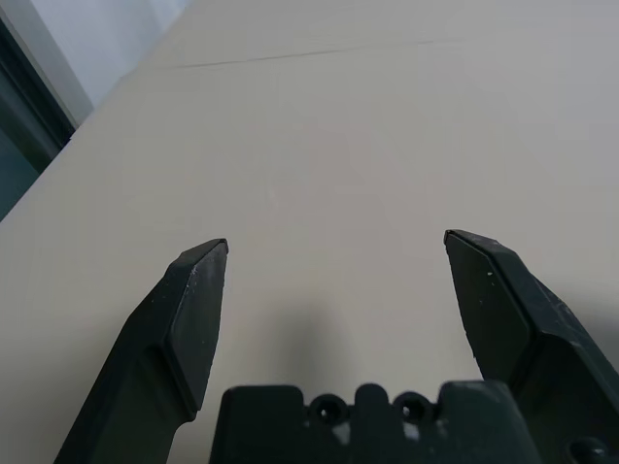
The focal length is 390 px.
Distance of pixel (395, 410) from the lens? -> about 6.0 cm
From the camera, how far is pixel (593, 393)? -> about 6.5 cm
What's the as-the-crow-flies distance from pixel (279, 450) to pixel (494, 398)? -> about 3.5 cm
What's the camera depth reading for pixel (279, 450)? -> about 5.5 cm
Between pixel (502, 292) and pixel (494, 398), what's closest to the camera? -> pixel (494, 398)
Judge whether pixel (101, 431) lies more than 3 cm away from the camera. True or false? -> true
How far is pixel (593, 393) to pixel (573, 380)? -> about 0.5 cm
